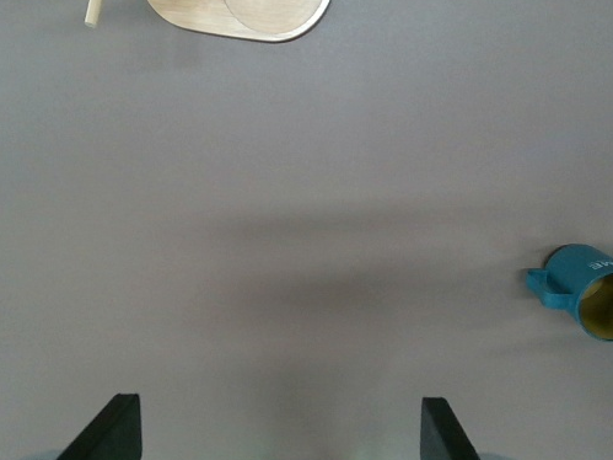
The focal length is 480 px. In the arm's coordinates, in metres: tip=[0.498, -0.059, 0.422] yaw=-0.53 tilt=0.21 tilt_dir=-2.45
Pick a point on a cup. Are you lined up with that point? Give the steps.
Cup: pixel (586, 287)
Where the gripper would land: (330, 175)
Error right in the image ≈ 0.266 m
Error up in the image ≈ -0.097 m
Image right, in the arm's axes = (cos(yaw), sin(yaw)) = (cos(-0.53), sin(-0.53)) = (0.863, -0.506)
Image up, in the arm's axes = (-sin(yaw), cos(yaw)) = (0.506, 0.863)
Move = error right · image right + error up · image up = 0.266 · (0.863, -0.506) + (-0.097) · (0.506, 0.863) = (0.180, -0.218) m
New position = tip + move = (0.498, -0.059) + (0.180, -0.218) = (0.678, -0.277) m
Length of the move = √(0.180² + (-0.218)²) = 0.283 m
Lined up (within 0.02 m)? 0.283 ≥ 0.02, so no
